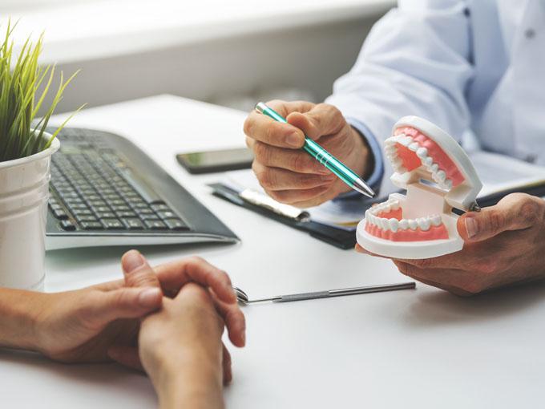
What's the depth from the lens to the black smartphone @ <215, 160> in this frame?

About 54.0 inches.

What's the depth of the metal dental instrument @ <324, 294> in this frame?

About 38.2 inches.

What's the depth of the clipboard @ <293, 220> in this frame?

About 45.1 inches.

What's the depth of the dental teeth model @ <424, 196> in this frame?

About 36.2 inches.

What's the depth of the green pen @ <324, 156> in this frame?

About 40.5 inches.

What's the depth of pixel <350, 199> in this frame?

About 46.7 inches.

